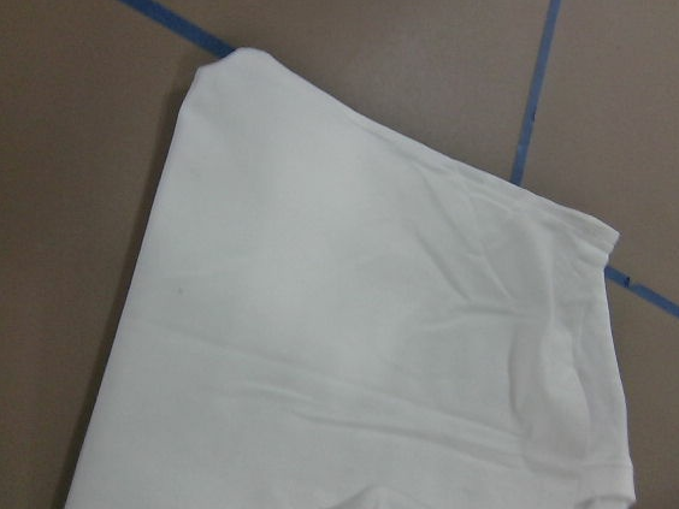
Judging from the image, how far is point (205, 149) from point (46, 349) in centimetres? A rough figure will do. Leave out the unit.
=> 13
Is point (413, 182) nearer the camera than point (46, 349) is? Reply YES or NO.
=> NO
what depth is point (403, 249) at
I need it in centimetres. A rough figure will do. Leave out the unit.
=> 35
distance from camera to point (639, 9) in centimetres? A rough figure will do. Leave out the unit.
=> 49
